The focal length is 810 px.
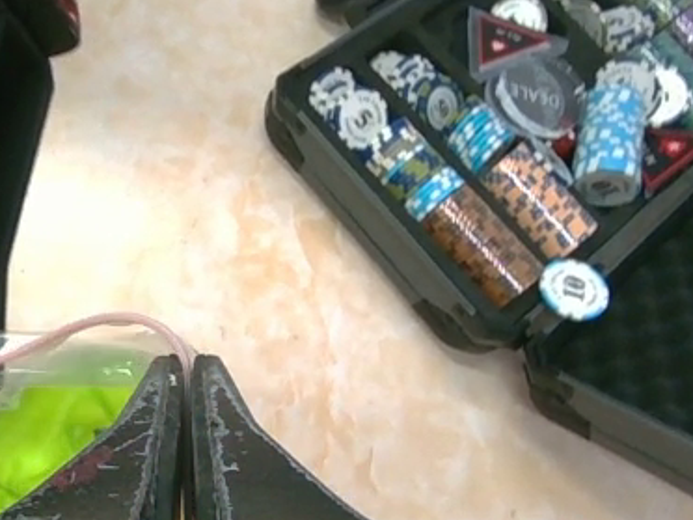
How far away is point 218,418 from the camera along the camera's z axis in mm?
110

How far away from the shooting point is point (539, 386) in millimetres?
467

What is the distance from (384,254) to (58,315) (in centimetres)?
19.9

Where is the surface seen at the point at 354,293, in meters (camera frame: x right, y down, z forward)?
(0.003, 0.021, 0.512)

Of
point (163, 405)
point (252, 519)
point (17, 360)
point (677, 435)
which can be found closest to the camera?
point (252, 519)

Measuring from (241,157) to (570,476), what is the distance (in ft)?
0.93

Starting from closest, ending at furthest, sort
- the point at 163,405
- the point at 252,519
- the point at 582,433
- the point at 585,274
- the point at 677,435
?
the point at 252,519 → the point at 163,405 → the point at 677,435 → the point at 582,433 → the point at 585,274

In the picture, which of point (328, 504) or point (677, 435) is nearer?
point (328, 504)

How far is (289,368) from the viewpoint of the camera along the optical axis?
0.48 metres

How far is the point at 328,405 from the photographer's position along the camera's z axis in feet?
1.57

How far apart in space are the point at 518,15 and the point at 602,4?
0.255ft

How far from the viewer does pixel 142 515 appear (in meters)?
0.08

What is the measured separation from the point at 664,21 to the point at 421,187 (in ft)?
0.81

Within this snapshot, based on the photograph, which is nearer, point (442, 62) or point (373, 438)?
point (373, 438)

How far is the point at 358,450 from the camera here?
47.5 centimetres

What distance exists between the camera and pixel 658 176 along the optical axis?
1.792ft

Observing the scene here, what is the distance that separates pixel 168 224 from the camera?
1.595 feet

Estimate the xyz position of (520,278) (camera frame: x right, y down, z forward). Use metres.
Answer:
(0.095, 0.011, 0.474)

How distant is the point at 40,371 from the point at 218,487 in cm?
7.9

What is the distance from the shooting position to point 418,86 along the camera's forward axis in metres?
0.52

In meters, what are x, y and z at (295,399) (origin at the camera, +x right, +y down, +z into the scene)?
(-0.032, 0.082, 0.473)

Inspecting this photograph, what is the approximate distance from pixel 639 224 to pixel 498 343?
126 millimetres

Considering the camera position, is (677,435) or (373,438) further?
(373,438)
